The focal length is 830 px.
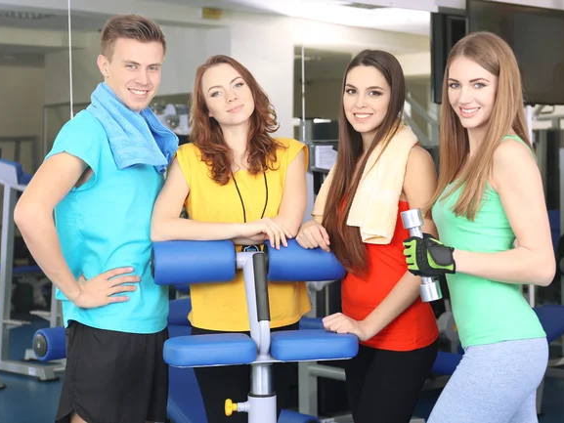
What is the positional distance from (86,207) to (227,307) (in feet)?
1.39

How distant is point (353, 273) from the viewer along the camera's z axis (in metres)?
2.12

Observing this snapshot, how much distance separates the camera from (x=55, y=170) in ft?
6.27

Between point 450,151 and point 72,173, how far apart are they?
0.89m

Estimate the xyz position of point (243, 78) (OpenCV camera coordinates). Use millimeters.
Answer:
(-98, -343, 2129)

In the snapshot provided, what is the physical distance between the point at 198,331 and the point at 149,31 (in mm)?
763

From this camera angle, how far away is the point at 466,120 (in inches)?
73.0

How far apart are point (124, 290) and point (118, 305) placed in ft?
0.13

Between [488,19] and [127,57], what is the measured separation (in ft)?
11.8

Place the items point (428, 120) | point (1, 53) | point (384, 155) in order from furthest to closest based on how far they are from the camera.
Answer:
point (428, 120) > point (1, 53) > point (384, 155)

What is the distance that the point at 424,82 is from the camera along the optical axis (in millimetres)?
5326

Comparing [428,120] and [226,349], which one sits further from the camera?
[428,120]

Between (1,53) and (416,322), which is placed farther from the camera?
(1,53)

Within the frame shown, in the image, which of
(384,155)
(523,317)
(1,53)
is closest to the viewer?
(523,317)

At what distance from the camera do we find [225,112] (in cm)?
211

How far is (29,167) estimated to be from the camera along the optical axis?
4.52m

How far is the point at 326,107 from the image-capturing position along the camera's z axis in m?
4.86

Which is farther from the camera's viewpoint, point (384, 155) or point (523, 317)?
point (384, 155)

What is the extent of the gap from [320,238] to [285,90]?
284 cm

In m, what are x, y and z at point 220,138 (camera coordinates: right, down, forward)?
(-0.16, -0.19, 2.18)

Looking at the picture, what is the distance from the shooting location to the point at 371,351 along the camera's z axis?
2119mm

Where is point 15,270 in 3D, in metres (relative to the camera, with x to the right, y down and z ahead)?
(-1.62, 0.36, 5.00)

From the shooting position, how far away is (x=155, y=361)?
2.09 m
